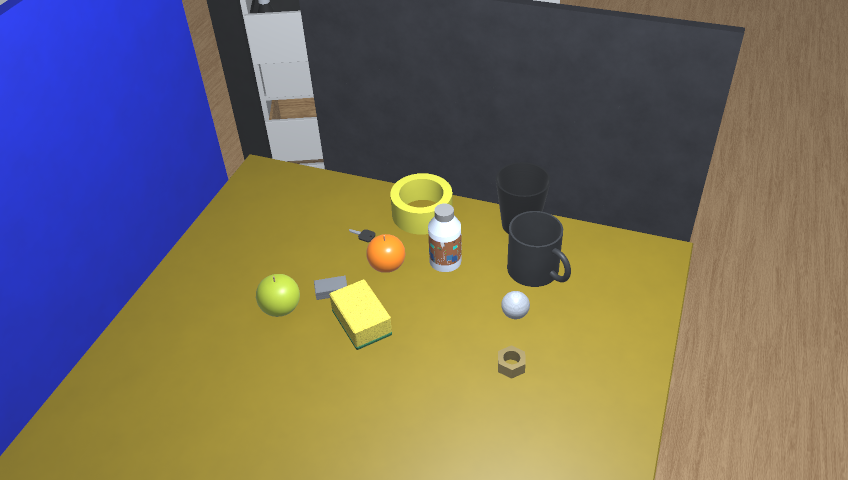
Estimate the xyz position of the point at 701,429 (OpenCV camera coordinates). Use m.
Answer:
(0.702, 0.479, 2.034)

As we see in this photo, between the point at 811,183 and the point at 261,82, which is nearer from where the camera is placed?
the point at 261,82

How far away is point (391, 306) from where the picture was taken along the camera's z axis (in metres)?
1.25

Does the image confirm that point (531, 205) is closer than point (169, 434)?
No

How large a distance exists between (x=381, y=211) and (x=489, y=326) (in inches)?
12.65

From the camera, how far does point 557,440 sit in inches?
42.02

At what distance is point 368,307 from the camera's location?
1.20 metres

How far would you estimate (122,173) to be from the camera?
131.8cm

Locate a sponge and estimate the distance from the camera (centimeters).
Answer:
(361, 314), 118.7 centimeters

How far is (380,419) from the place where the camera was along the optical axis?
1.10m

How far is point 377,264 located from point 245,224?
279 mm

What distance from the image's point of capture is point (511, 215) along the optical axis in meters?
1.32

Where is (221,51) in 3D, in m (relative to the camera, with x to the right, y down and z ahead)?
(-0.639, -0.595, 2.539)

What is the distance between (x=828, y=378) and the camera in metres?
2.13

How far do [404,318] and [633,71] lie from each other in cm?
65.3

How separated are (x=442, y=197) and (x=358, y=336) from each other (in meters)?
0.31

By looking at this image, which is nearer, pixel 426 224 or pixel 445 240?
pixel 445 240

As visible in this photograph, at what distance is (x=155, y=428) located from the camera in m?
1.10
